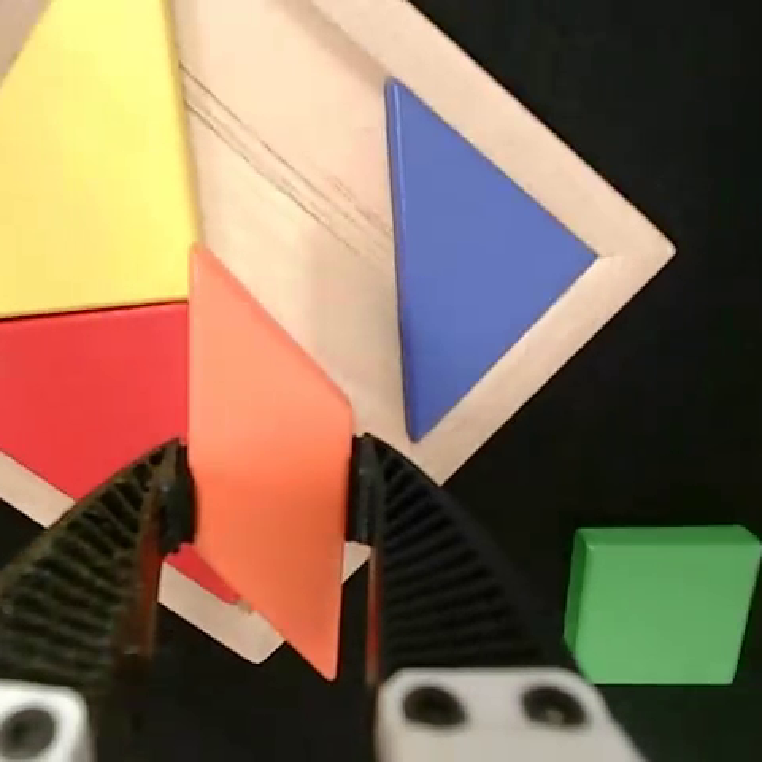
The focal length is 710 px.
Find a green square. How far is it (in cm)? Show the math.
Pixel: (658, 604)
Opposite edges: (567, 605), (750, 605)
Apparent span = 750 − 567 = 183 px
Real span ≈ 3.7 cm
Distance from the camera = focal length × real span / apparent span = 710 × 3.7 / 183 = 14.4 cm
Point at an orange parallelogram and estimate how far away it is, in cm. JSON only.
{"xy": [261, 399], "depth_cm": 12.3}
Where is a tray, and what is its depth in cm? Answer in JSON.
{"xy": [632, 254], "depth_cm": 12.8}
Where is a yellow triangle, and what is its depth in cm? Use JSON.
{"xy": [54, 191], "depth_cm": 12.5}
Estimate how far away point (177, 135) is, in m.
0.122
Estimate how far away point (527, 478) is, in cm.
14.9
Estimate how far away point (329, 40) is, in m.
0.120
